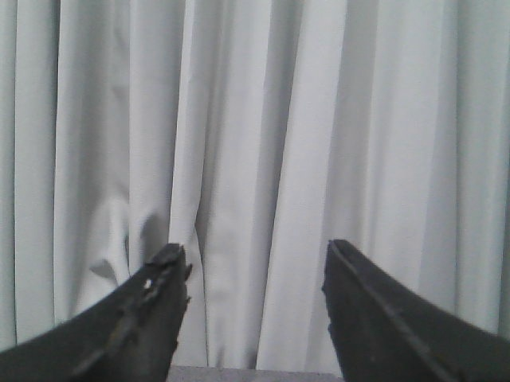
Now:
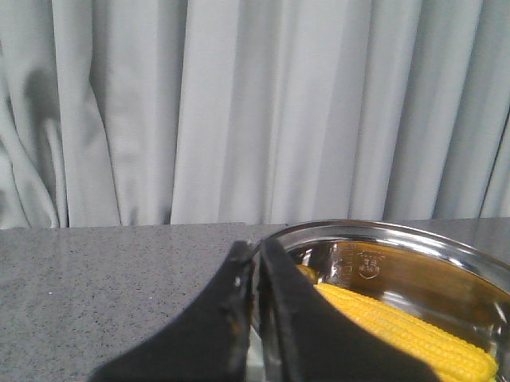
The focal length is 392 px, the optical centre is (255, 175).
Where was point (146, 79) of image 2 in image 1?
[242, 223]
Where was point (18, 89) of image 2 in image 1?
[136, 231]
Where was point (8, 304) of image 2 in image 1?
out of view
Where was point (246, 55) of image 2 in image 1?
[334, 201]
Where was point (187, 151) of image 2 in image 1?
[276, 292]
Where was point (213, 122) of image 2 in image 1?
[302, 263]
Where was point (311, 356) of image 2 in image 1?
on the gripper
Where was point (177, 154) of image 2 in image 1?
[266, 294]
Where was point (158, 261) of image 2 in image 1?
out of view
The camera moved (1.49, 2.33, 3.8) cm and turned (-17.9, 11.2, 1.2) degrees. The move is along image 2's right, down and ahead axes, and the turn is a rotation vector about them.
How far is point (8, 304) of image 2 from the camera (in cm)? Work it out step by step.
In image 1: out of view, so can't triangulate
Estimated depth: about 45.0 cm
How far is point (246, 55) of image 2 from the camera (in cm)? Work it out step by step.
In image 1: (334, 201)
Lens distortion: small
Without the rotation = (334, 201) rotated by (17.9, -11.2, -1.2) degrees = (256, 76)
Disparity in y = 76 - 55 = 21 px
Pixels from centre = 76 - 175 = -99 px
Depth = (focal length * move down - pixels from centre * move ahead) / disparity = (392 * 2.33 - (-99) * 3.8) / 21 = (913.36 - (-376.2)) / 21 = 1289.56 / 21 = 61.4 cm
